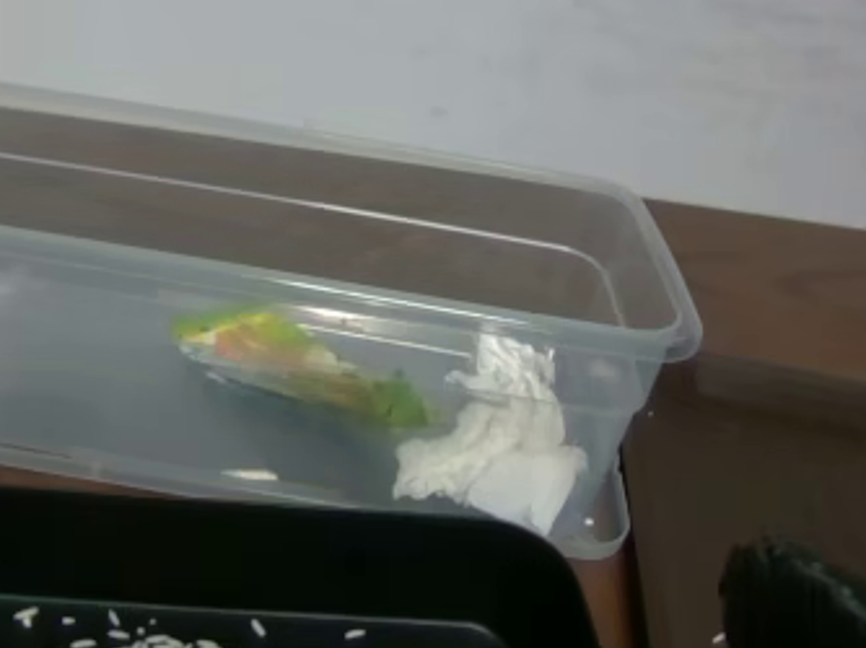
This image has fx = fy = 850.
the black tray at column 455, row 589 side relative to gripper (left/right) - Right
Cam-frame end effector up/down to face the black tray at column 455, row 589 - Down
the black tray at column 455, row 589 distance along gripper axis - 13.6 cm
